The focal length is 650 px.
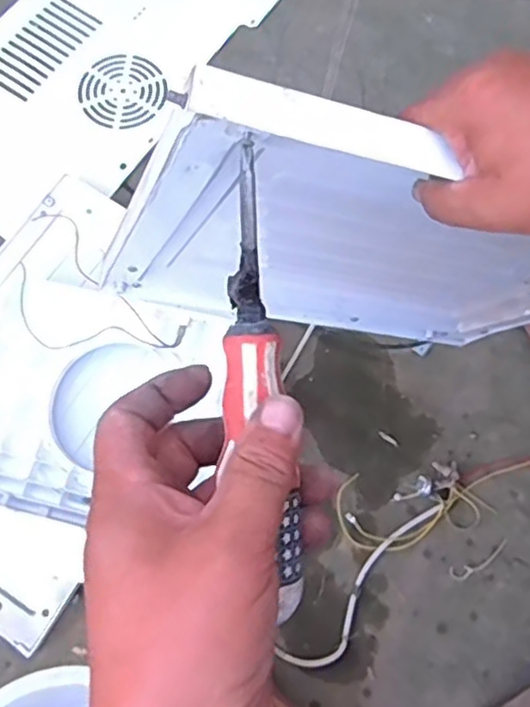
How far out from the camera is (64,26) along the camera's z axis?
2.743ft

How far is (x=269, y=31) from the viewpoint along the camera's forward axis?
0.84 metres

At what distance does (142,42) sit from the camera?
0.83m

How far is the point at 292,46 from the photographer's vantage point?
2.725 ft

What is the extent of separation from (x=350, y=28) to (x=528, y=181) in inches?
26.09

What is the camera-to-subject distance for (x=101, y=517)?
24.3 centimetres

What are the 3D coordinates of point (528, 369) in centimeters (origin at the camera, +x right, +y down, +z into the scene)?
(30.3, 1.5, 74.9)

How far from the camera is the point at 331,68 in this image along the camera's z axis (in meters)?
0.83

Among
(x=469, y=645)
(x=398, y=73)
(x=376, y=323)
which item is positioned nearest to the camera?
(x=376, y=323)

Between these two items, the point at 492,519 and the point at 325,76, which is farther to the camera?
the point at 325,76

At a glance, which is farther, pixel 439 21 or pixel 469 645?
pixel 439 21

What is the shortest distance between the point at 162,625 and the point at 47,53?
816 mm

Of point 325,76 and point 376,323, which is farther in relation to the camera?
point 325,76

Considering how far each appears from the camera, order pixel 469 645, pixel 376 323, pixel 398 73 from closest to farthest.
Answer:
pixel 376 323, pixel 469 645, pixel 398 73

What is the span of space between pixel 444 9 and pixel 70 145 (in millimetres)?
518

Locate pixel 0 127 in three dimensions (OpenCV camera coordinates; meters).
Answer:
(-0.336, -0.290, 0.809)

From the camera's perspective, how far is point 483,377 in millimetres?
754

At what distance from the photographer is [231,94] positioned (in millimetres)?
267

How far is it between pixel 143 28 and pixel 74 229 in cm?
31.7

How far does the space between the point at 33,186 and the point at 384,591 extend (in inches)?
24.15

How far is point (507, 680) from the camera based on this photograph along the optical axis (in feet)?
2.25

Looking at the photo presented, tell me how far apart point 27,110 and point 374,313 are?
53.4 cm

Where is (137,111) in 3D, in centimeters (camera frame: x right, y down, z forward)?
(-16.5, -31.5, 81.6)
